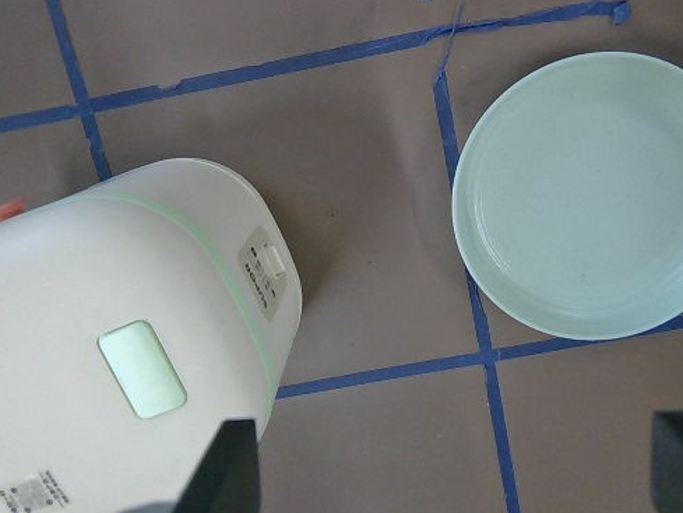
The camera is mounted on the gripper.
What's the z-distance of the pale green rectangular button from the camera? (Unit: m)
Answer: Approx. 0.288 m.
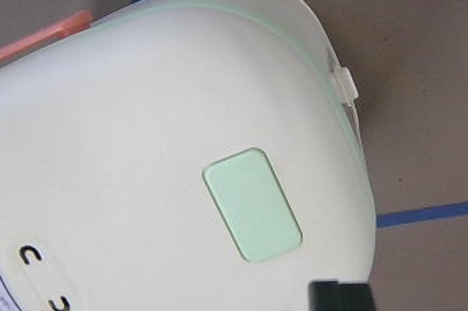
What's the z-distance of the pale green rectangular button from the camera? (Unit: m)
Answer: Approx. 0.240 m.
